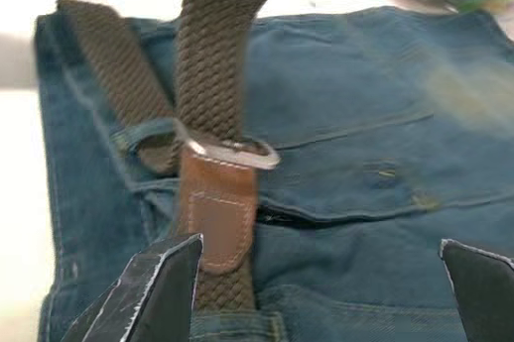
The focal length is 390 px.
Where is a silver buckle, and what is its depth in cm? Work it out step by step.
Location: (207, 146)
Opposite edges: (177, 134), (279, 160)
Apparent size = √((279 − 177)² + (160 − 134)²) = 105 px
Real size ≈ 5.1 cm
Distance from the camera = focal length × real size / apparent size = 390 × 5.1 / 105 = 18.9 cm
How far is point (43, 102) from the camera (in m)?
0.22
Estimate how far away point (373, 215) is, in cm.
22.4
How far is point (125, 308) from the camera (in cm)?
6.4
